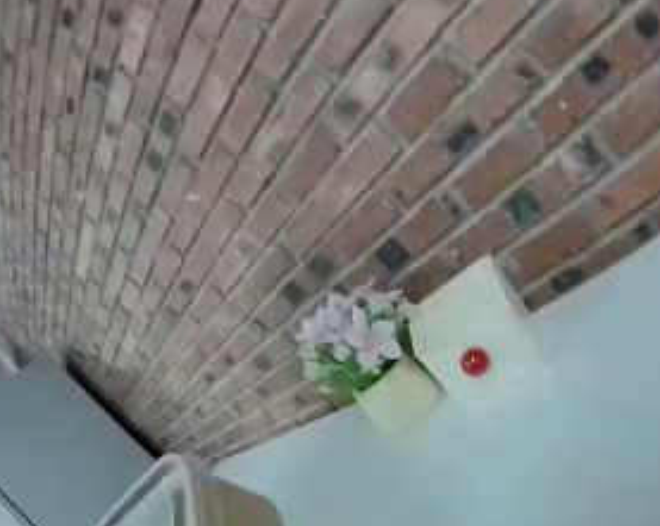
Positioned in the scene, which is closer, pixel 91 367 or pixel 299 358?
pixel 299 358

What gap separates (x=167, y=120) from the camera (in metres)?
0.586

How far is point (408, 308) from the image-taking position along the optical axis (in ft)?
1.593

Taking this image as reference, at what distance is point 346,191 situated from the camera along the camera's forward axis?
549 millimetres

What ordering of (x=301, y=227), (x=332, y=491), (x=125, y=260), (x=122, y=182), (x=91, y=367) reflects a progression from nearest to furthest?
1. (x=332, y=491)
2. (x=301, y=227)
3. (x=122, y=182)
4. (x=125, y=260)
5. (x=91, y=367)

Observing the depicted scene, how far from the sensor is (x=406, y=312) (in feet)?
1.584

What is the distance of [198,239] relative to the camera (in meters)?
0.674

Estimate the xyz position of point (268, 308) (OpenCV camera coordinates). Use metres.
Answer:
(-0.115, 0.084, 0.685)

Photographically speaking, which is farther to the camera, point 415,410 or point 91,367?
point 91,367

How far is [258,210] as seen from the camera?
1.993ft

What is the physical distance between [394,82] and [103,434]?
1.330 m

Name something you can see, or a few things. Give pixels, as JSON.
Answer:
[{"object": "container", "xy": [248, 524]}]

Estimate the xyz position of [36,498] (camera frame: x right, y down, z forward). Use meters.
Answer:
(-0.910, 0.721, 0.707)

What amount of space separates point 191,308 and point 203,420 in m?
0.410

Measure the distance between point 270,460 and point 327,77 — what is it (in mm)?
722

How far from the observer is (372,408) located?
471 mm

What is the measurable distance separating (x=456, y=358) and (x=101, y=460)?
3.996 feet

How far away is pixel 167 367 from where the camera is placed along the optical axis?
0.898m
